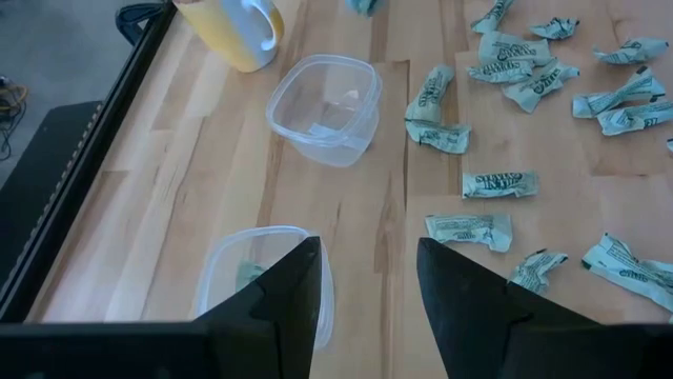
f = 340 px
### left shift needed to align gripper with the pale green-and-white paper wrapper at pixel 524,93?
no

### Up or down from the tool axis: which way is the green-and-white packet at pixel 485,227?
down

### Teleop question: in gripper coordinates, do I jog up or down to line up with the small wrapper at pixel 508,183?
down

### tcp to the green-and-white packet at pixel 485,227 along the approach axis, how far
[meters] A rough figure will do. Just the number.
0.12

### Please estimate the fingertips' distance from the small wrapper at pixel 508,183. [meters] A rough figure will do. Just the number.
0.18

